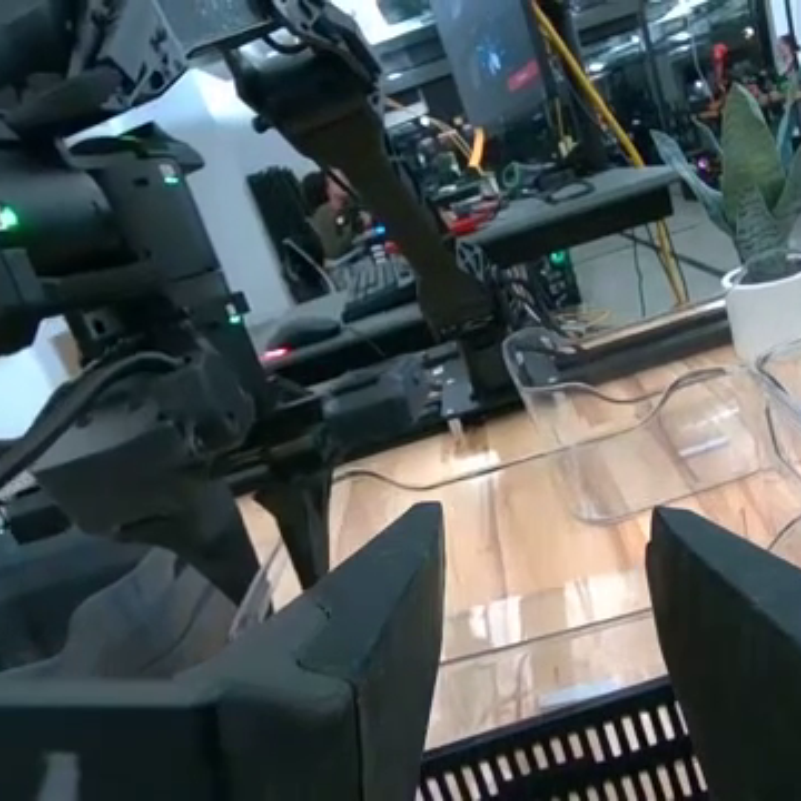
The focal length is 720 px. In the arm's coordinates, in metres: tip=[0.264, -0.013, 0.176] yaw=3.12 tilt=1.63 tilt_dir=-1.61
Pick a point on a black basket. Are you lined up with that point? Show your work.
Black basket: pixel (608, 748)
Going straight down, the gripper lands: below the picture
Error right in the picture ≈ -0.010 m
Error up in the picture ≈ 0.114 m
Picture right, in the arm's axes = (cos(yaw), sin(yaw)) = (cos(3.12), sin(3.12)) = (-1.000, 0.022)
Picture up, in the arm's axes = (-sin(yaw), cos(yaw)) = (-0.022, -1.000)
Move = error right * picture right + error up * picture up = -0.010 * (-1.000, 0.022) + 0.114 * (-0.022, -1.000) = (0.007, -0.114) m
Target = tip + move = (0.264, -0.013) + (0.007, -0.114) = (0.271, -0.127) m
Length of the move = sqrt(0.007^2 + (-0.114)^2) = 0.114 m
Lined up (within 0.02 m)? 0.114 >= 0.02, so no
